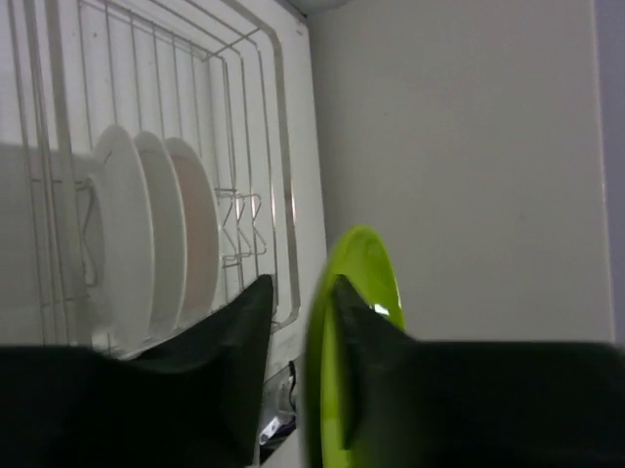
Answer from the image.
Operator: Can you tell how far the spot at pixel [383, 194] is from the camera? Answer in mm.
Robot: 872 mm.
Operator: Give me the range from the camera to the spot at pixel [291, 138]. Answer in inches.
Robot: 29.0 in.
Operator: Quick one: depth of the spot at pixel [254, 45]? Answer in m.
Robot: 0.639 m.
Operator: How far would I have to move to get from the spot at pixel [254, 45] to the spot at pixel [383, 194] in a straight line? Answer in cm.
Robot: 41.6 cm.
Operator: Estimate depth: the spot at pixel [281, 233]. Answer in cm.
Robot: 68.1 cm.
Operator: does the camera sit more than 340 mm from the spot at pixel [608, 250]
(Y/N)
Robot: Y.
